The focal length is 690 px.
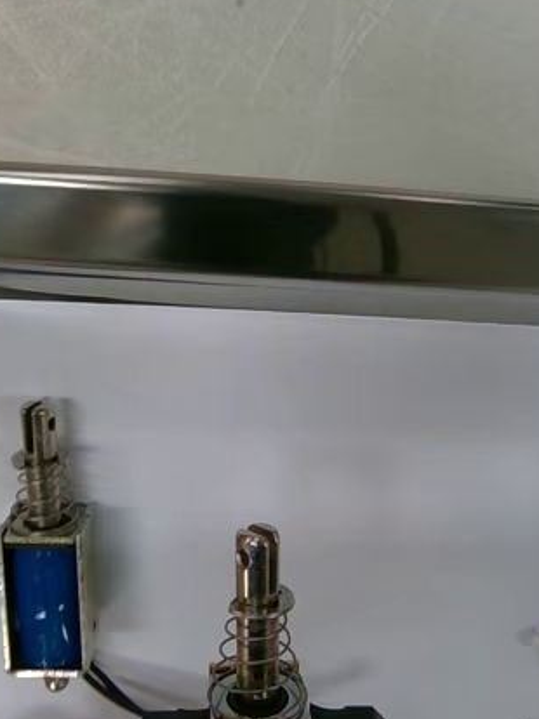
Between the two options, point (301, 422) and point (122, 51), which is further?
point (301, 422)

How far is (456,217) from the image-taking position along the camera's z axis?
0.088 meters

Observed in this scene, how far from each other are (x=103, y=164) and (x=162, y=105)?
1.3 cm

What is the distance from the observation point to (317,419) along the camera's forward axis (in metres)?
0.128

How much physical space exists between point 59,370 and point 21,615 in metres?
0.045

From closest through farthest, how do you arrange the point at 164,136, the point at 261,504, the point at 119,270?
the point at 119,270, the point at 164,136, the point at 261,504

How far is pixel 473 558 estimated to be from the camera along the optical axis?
0.469ft

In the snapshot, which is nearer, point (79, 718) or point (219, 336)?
point (219, 336)

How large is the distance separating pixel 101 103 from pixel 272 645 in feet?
0.279

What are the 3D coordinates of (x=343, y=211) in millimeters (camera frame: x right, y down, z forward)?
(9, -18, 87)

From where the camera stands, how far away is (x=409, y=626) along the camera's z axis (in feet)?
0.484

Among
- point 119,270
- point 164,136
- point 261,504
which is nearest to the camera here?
point 119,270

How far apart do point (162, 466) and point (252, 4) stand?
7.9 cm

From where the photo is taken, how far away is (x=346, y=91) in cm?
11.1

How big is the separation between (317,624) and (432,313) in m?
0.072

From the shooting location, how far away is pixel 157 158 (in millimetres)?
111

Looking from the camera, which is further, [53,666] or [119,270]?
[53,666]

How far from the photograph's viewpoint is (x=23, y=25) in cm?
10.3

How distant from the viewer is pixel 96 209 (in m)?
0.085

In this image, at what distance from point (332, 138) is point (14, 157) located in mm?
51

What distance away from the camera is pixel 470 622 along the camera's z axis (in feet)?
0.489

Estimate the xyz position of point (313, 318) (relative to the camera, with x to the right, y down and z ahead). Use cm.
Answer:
(0.8, -0.7, 12.1)

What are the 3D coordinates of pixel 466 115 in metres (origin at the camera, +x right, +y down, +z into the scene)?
(0.032, -0.040, 0.114)
